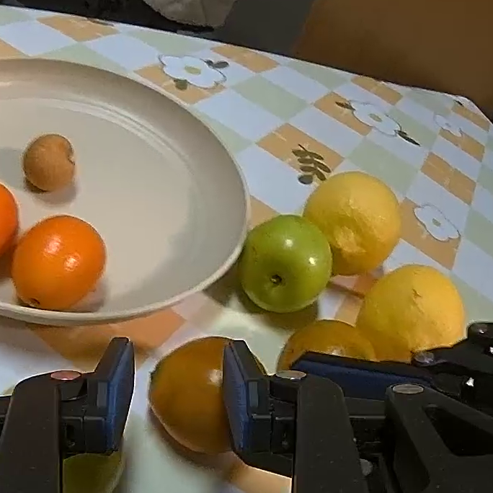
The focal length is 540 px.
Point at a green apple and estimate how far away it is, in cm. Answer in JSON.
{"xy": [286, 261], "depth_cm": 24.2}
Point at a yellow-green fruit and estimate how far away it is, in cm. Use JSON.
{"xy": [330, 336], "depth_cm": 21.3}
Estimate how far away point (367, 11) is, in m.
0.651
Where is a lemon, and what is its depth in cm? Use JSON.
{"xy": [354, 210], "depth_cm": 26.5}
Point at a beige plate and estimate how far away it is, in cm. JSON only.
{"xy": [161, 190], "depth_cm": 30.0}
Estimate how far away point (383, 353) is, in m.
0.233
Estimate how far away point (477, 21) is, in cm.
60.4
